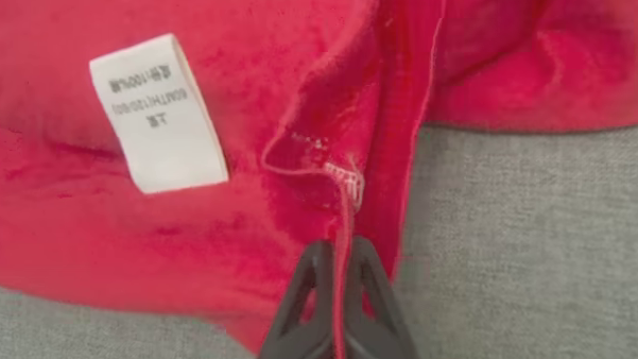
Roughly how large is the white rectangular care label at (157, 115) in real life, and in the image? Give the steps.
Real size ~ 3.7 cm
Opposite edges: (130, 48), (187, 187)
Apparent size = sqrt((187 - 130)**2 + (187 - 48)**2) = 150 px
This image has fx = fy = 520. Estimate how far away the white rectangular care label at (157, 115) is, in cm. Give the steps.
Depth = focal length * real size / apparent size = 520 * 3.7 / 150 = 12.8 cm
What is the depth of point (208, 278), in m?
0.140
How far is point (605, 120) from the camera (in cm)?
11.6
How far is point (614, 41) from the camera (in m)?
0.110
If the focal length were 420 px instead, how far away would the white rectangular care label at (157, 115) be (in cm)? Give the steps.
Depth = focal length * real size / apparent size = 420 * 3.7 / 150 = 10.4 cm
